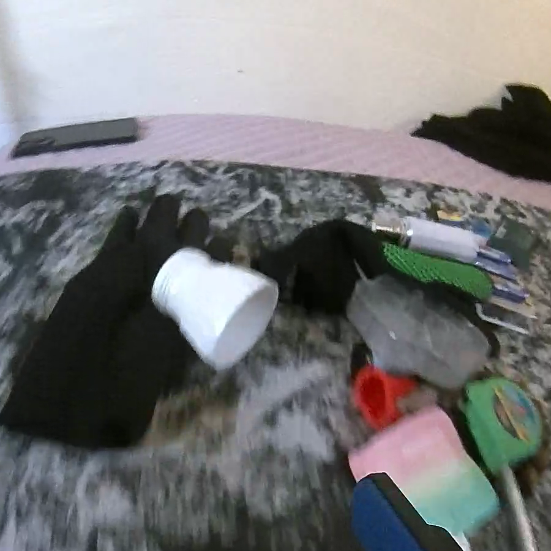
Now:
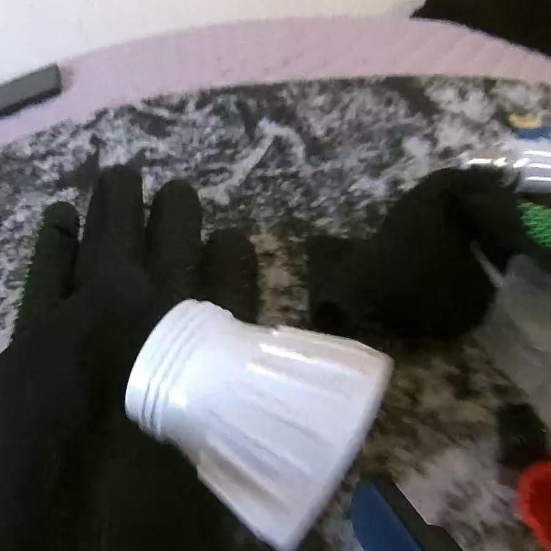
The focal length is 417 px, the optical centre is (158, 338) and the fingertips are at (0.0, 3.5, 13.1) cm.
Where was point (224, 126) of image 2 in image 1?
[237, 187]
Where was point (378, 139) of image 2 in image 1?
[331, 211]
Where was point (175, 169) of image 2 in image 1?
[200, 205]
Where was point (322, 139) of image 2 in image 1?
[295, 205]
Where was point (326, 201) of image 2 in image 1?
[283, 238]
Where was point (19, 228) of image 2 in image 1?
[100, 215]
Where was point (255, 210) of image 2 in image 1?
[240, 235]
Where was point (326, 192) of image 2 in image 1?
[285, 233]
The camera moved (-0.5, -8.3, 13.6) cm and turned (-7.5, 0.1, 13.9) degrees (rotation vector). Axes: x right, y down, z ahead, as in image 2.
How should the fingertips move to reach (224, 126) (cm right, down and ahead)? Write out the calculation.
In image 1: (237, 187)
Lens distortion: significant, but it mostly cancels in the depth
Without the rotation = (237, 187) rotated by (7.5, -0.1, -13.9) degrees = (193, 107)
Parallax in x = 193 - 224 = -31 px
Pixels from centre = 193 - 158 = 35 px
Depth = (focal length × move right - pixels from centre × move ahead) / parallax = (417 × (-0.5) - 35 × 13.6) / (-31) = (-208.5 - 476) / (-31) = -684.5 / (-31) = 22.1 cm
Right of the camera ≈ 3.9 cm
Down from the camera ≈ -12.4 cm
Offset = (right, down, depth) - fingertips = (3.9, -12.4, 22.1) - (0.0, 3.5, 13.1) = (3.9, -15.9, 9.0) cm
Is that point where the fingertips would close? no
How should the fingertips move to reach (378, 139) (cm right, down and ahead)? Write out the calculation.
In image 1: (331, 211)
Lens distortion: too large to triangulate
Depth ≈ 19.3 cm
Right of the camera ≈ 12.4 cm
Down from the camera ≈ -11.2 cm
Offset = (right, down, depth) - fingertips = (12.4, -11.2, 19.3) - (0.0, 3.5, 13.1) = (12.4, -14.7, 6.2) cm
Is that point where the fingertips would close? no
